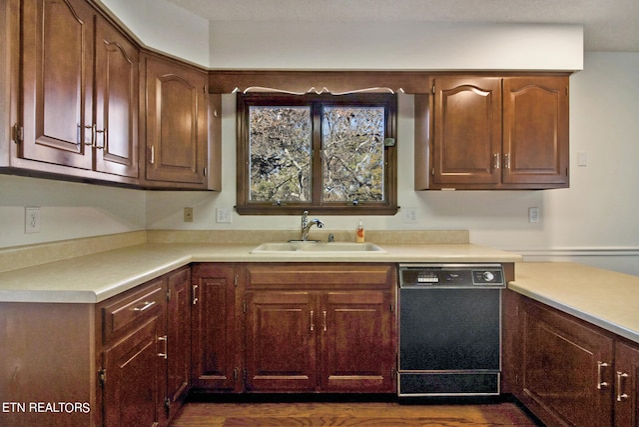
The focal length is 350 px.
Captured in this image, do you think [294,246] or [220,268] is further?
[294,246]

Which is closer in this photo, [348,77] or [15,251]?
[15,251]

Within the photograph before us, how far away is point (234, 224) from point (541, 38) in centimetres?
244

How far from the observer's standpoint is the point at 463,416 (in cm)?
197

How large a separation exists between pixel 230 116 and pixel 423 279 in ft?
5.82

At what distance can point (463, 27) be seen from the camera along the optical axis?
229 cm

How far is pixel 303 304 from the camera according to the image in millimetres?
2043

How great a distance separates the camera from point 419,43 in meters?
2.29

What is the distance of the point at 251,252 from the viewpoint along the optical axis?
82.7 inches

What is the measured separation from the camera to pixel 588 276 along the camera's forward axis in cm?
210

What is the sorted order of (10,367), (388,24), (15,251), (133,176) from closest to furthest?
(10,367) → (15,251) → (133,176) → (388,24)

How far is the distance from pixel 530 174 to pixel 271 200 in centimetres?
179

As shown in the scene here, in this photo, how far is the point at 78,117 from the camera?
1.45 metres

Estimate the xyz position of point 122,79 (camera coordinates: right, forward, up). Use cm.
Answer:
(-101, 180, 69)

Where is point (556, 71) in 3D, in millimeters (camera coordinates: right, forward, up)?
(1557, 2307, 931)

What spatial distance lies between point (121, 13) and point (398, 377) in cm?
243

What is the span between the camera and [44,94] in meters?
1.27

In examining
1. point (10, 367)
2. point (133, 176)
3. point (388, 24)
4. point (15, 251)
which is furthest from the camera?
point (388, 24)

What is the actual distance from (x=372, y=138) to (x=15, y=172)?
6.89ft

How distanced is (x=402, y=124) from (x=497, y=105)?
64cm

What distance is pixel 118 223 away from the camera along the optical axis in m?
2.33

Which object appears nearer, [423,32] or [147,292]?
[147,292]

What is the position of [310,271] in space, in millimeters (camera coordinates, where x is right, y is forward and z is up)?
(-55, 2037, -336)
